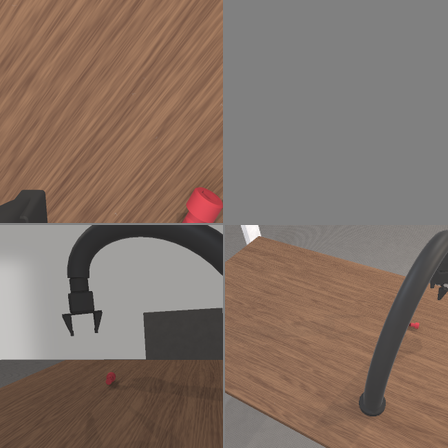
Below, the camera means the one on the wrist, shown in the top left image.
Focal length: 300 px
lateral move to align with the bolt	right by 42 mm
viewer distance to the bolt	221 mm
